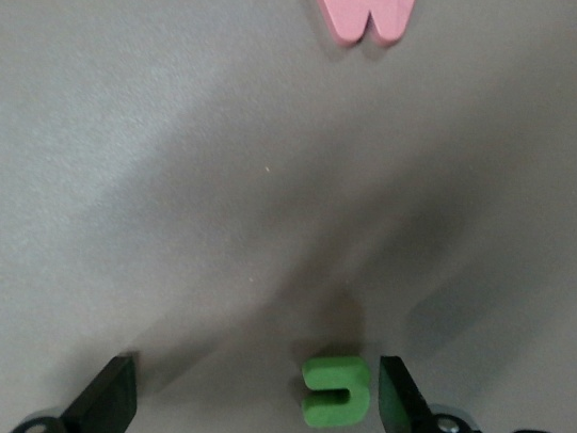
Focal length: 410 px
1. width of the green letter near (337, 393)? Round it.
2 centimeters
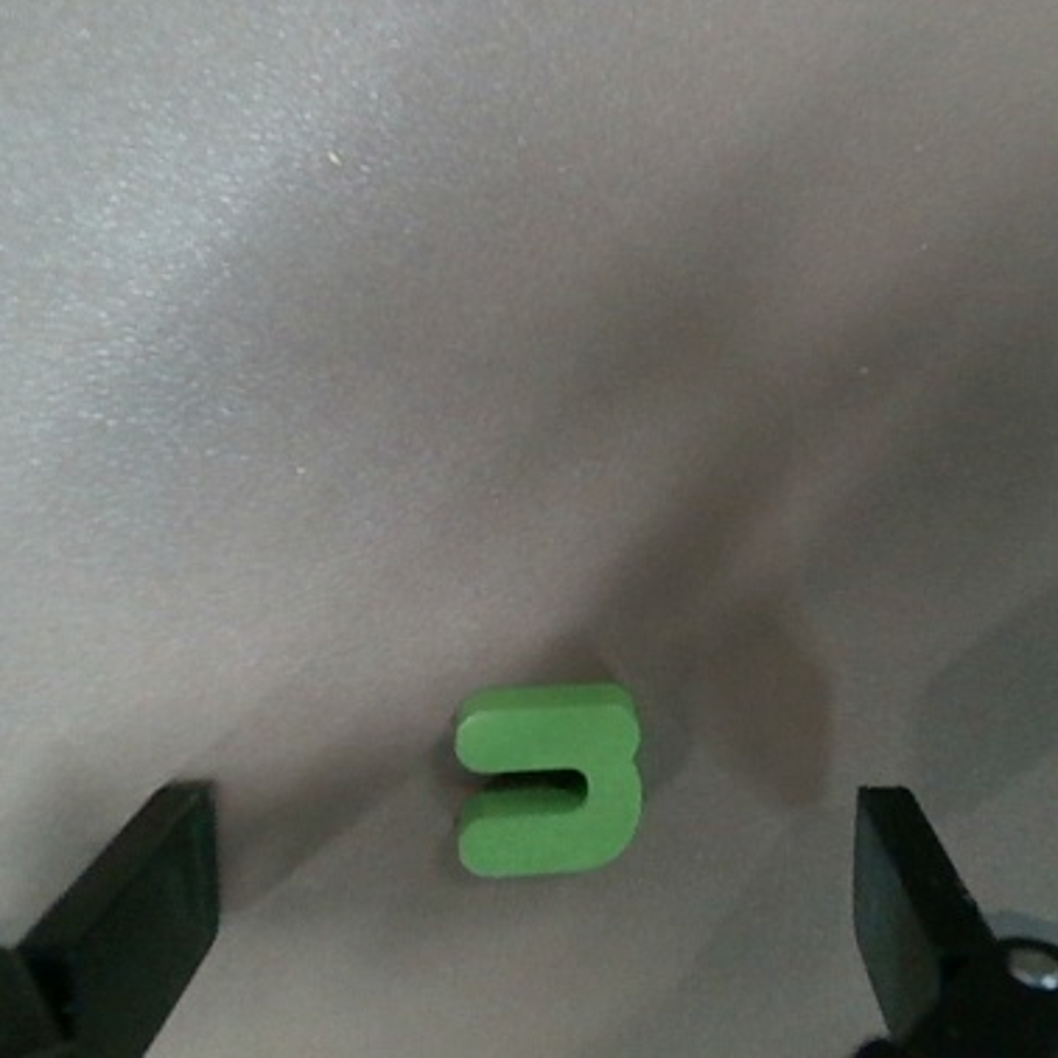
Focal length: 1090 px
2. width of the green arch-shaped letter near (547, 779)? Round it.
2 centimeters
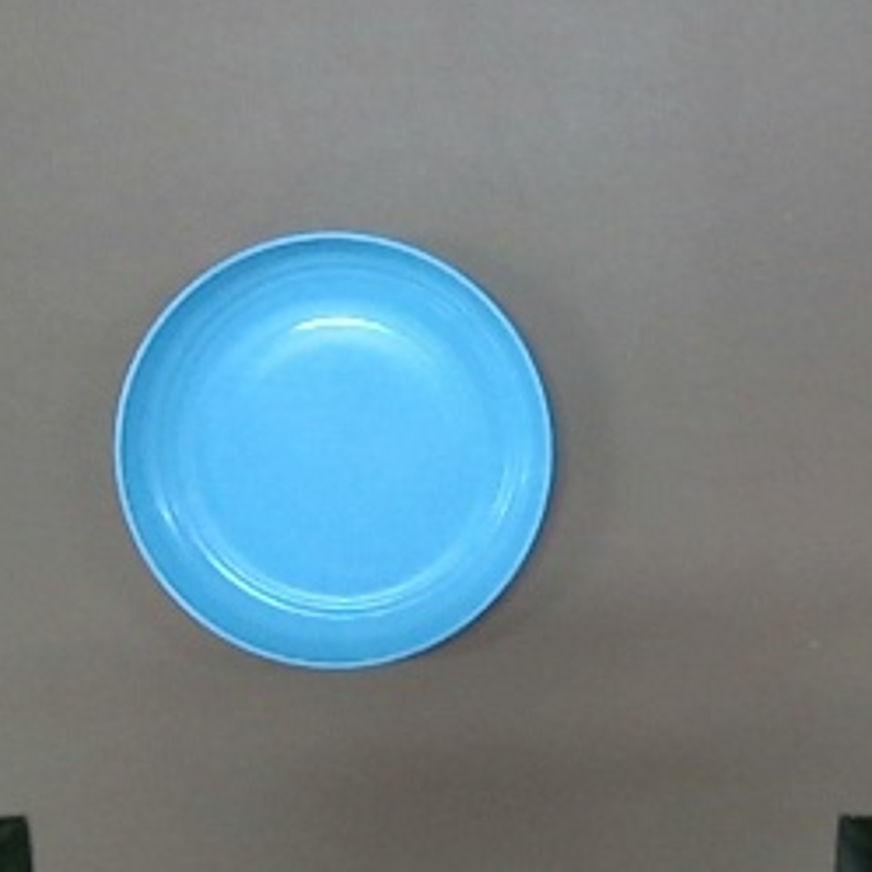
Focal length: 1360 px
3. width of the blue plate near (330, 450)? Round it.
20 centimeters
